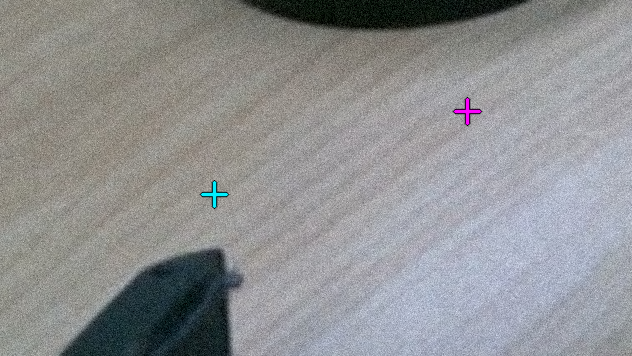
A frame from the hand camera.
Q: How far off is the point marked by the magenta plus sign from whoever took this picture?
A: Approximately 17.9 centimeters
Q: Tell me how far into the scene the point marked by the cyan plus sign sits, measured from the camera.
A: Approximately 17.6 centimeters
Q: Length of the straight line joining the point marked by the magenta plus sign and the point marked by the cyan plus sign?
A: Approximately 6.5 centimeters
